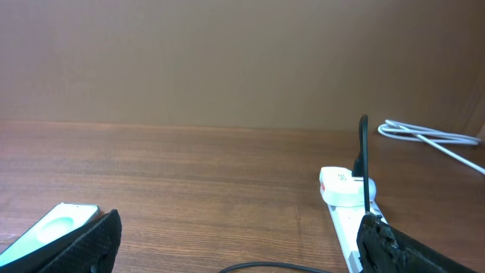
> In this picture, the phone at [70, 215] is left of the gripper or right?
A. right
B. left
B
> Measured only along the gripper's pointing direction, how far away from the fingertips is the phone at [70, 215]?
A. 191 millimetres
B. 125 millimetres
A
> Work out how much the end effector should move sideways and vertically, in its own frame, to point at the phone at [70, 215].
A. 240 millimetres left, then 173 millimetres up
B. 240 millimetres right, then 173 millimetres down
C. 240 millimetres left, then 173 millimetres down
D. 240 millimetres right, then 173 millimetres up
C
